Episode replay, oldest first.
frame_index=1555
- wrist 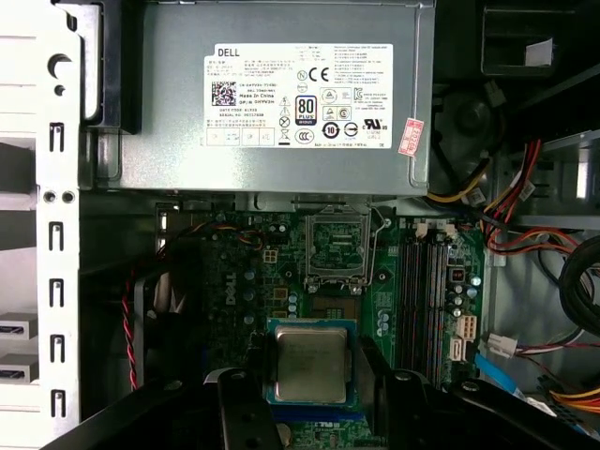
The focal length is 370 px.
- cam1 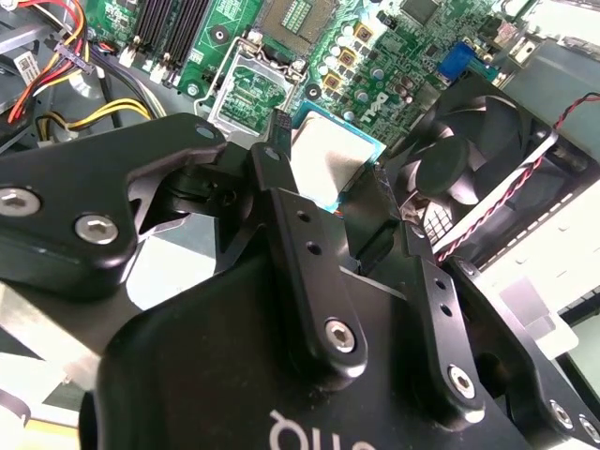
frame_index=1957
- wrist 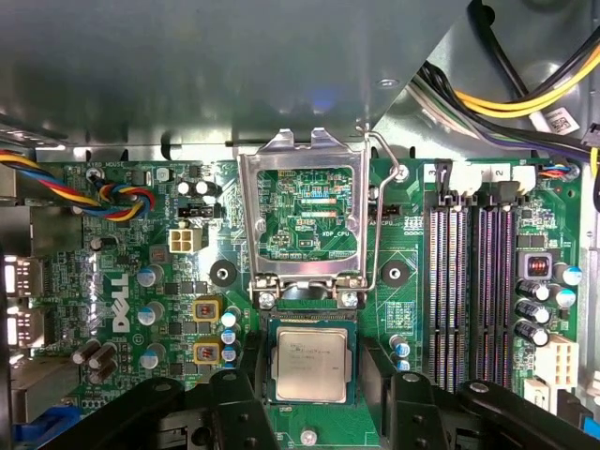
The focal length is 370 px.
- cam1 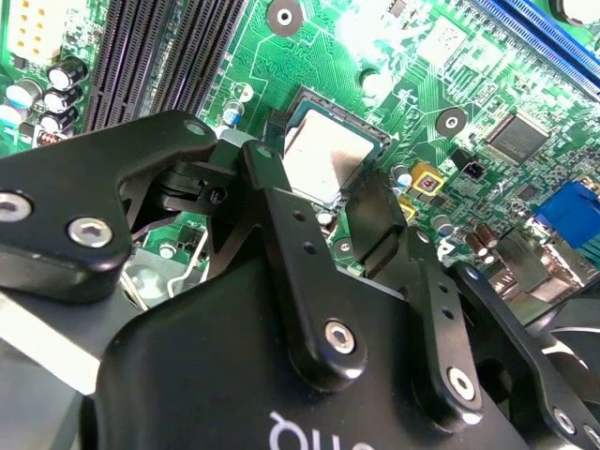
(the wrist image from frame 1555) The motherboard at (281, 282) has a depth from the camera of 298 millimetres.
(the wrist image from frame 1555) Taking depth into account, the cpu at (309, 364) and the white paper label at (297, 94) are 114 millimetres apart.
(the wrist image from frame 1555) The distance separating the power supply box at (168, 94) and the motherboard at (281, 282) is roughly 179 millimetres.
